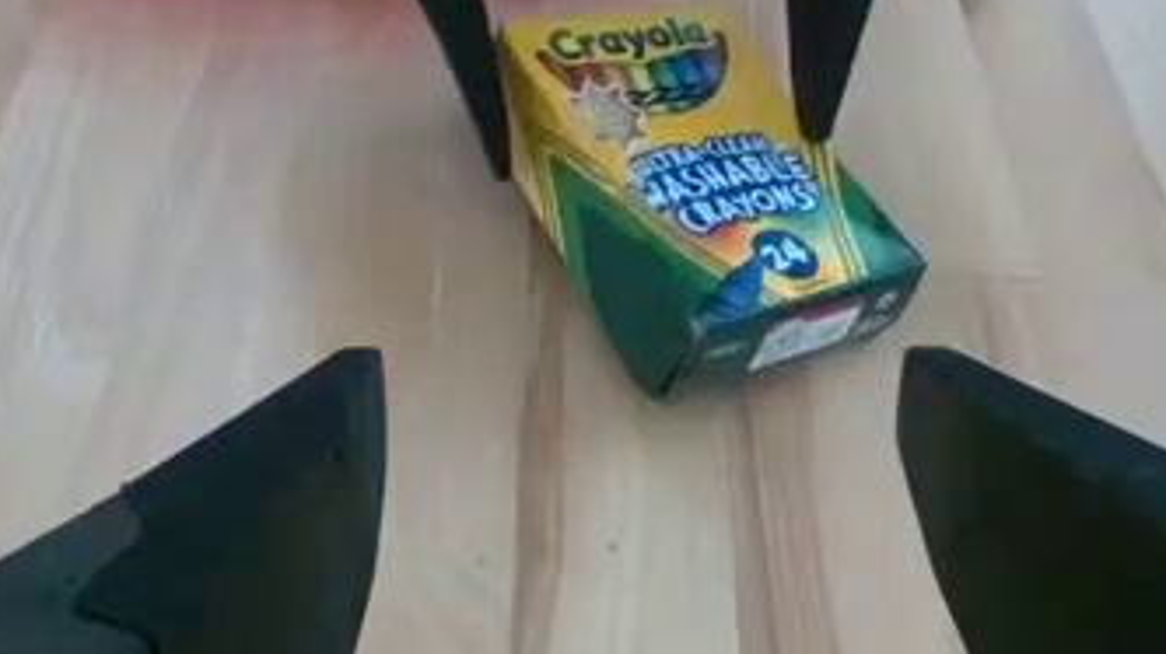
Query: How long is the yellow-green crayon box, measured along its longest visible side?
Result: around 0.102m
